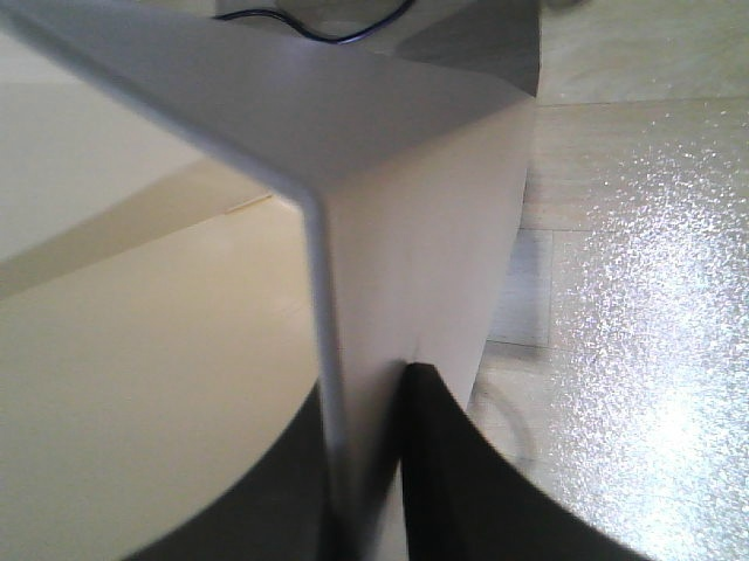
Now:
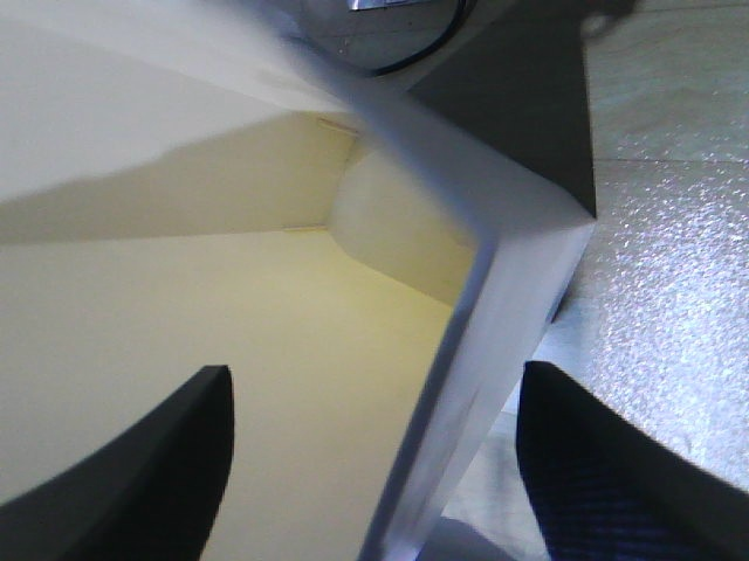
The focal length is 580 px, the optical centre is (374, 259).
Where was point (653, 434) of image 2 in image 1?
[611, 355]
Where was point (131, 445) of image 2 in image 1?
on the gripper
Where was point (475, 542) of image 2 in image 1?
hidden
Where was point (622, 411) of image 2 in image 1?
[583, 337]
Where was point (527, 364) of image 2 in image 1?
on the gripper
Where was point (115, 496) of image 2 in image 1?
on the gripper
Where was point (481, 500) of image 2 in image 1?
hidden
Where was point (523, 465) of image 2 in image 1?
on the gripper
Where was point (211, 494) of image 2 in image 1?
on the gripper
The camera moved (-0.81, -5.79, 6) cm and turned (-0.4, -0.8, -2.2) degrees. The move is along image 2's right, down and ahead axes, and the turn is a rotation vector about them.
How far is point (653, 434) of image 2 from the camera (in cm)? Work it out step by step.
In image 1: (611, 355)
Lens distortion: small
Without the rotation = (611, 355) rotated by (0.4, 0.8, 2.2) degrees = (616, 361)
Parallax in y = 361 - 434 = -73 px
Pixels from centre = 361 - 259 = 102 px
Depth = (focal length · move down - pixels from centre · move ahead) / parallax = (580 · (-5.79) - 102 · 6) / (-73) = (-3358.2 - 612) / (-73) = -3970.2 / (-73) = 54.4 cm
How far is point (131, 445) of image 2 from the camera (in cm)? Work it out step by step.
In image 1: it moves with the camera, so can't triangulate
Depth by eye ≈ 8.7 cm
